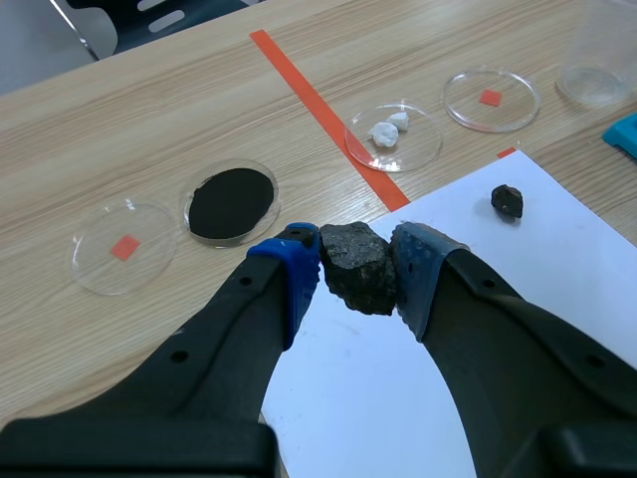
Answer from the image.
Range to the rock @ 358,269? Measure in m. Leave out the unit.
0.136
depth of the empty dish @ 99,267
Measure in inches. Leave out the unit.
13.0
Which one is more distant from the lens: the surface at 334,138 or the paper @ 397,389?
surface at 334,138
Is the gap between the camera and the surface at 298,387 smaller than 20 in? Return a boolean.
true
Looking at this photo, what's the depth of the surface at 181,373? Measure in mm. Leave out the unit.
72
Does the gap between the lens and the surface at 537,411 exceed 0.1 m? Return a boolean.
false
